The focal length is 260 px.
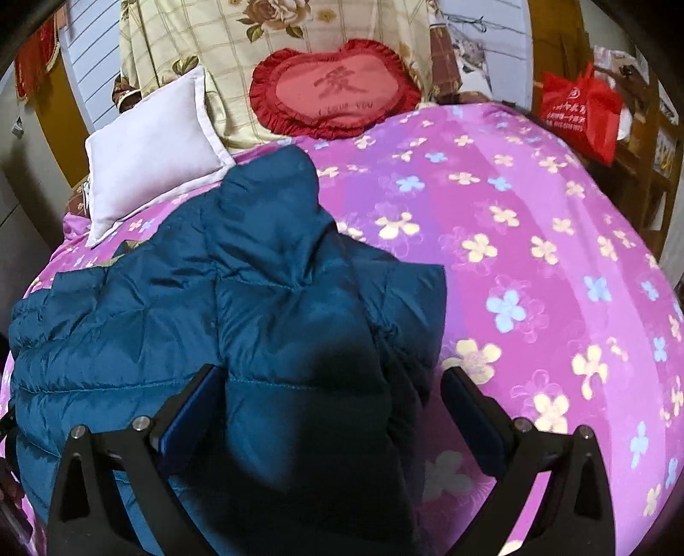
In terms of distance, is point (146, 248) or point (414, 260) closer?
point (146, 248)

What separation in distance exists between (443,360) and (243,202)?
0.538ft

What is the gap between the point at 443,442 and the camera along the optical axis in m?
0.13

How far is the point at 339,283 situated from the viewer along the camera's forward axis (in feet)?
0.40

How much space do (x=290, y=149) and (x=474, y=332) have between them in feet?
0.59

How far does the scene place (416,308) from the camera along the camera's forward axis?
12.5 cm

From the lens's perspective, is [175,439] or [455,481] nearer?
[175,439]

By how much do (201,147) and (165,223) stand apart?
0.44 meters

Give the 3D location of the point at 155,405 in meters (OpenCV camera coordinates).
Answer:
(-0.090, 0.058, 0.104)

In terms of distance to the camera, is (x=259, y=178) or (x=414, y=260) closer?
(x=259, y=178)

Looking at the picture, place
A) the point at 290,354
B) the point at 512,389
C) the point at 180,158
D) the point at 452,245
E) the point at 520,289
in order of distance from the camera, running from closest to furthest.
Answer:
the point at 290,354
the point at 512,389
the point at 520,289
the point at 452,245
the point at 180,158

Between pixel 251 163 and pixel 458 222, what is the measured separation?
21.3 cm

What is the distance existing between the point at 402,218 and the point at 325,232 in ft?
0.52

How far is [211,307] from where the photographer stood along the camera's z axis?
0.419ft

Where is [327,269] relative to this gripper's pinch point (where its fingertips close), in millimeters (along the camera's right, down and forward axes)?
(-2, -48, 1)

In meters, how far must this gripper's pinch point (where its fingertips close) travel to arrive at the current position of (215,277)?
0.08

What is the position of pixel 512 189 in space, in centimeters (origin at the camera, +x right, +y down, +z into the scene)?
(24.9, -14.0, 27.5)

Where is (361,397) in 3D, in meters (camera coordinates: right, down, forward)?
(0.012, 0.042, 0.099)

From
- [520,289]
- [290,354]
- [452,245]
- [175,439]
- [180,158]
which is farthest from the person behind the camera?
[180,158]

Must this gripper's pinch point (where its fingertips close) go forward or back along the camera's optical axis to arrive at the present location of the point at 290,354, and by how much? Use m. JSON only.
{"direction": "back", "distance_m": 0.023}

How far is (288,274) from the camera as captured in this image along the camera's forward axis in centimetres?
13.3

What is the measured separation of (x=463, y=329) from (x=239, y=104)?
75.4 cm

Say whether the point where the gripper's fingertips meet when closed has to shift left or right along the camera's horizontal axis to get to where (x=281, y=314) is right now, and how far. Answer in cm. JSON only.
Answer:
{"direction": "left", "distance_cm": 2.4}

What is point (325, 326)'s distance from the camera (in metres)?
0.11

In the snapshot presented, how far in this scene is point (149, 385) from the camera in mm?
110

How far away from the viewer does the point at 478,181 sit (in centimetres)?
29.5

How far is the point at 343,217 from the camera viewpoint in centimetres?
28.2
